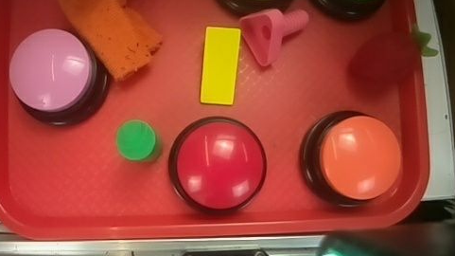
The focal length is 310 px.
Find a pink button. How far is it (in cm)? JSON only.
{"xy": [50, 64], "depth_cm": 24.8}
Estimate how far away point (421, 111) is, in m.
0.28
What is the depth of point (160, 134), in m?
0.28
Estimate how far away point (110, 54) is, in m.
0.26
